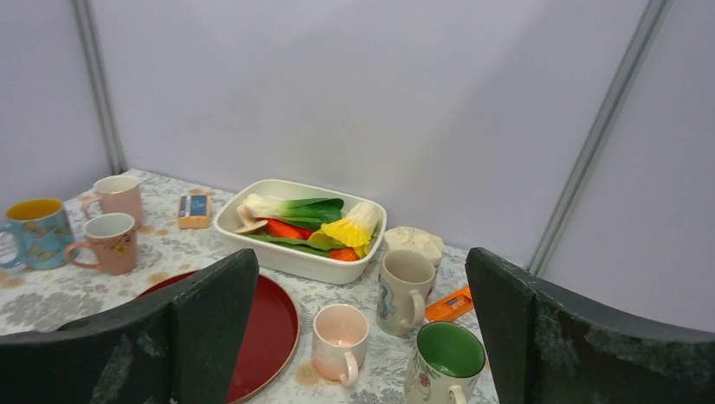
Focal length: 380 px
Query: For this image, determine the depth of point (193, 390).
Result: roughly 94mm
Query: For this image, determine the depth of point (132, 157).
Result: roughly 1099mm
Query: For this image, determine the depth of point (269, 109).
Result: roughly 919mm
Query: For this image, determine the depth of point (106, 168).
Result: roughly 1089mm
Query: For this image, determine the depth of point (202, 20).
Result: roughly 856mm
